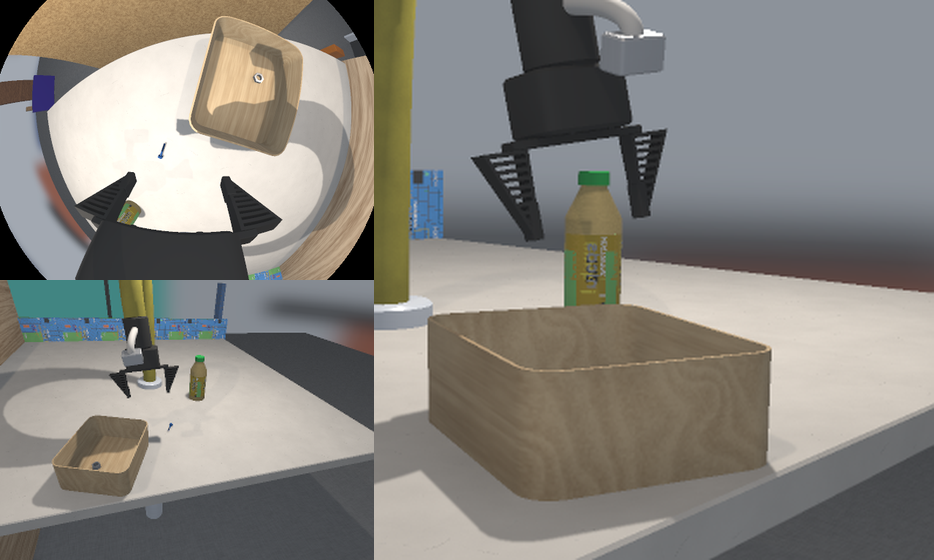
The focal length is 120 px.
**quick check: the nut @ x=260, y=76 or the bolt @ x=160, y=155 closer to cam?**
nut

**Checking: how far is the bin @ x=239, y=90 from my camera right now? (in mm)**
183

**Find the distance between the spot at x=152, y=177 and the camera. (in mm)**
253

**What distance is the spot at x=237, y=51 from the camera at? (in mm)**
165

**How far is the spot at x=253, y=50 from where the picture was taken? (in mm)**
158

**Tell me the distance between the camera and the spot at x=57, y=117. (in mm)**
279

